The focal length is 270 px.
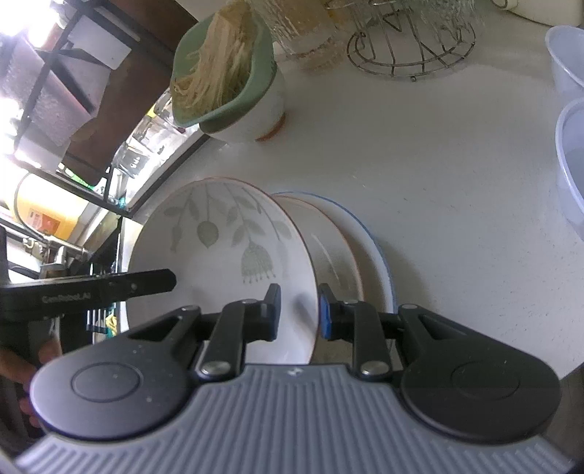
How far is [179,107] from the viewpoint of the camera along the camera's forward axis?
277 mm

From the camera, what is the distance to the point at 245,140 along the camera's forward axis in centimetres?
29.8

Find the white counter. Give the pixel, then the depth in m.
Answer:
[438, 201], 0.187 m

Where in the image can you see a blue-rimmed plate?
(376, 255)

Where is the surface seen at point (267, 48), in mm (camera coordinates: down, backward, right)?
(-172, -223, -27)

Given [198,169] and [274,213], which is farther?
[198,169]

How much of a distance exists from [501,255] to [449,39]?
10.02 inches

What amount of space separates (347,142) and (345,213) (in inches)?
4.03

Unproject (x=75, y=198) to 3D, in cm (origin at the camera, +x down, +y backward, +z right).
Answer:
(-8.2, -64.9, -70.7)

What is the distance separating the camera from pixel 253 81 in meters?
0.214

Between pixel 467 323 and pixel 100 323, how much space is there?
772 mm

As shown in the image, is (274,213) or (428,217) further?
(428,217)

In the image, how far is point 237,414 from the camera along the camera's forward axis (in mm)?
41

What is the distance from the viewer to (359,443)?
3.3 centimetres

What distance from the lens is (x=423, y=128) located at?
0.701 ft

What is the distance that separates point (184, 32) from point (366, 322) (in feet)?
1.432

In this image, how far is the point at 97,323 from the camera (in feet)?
1.751

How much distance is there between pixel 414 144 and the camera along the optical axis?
0.700ft

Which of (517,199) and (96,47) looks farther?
(96,47)
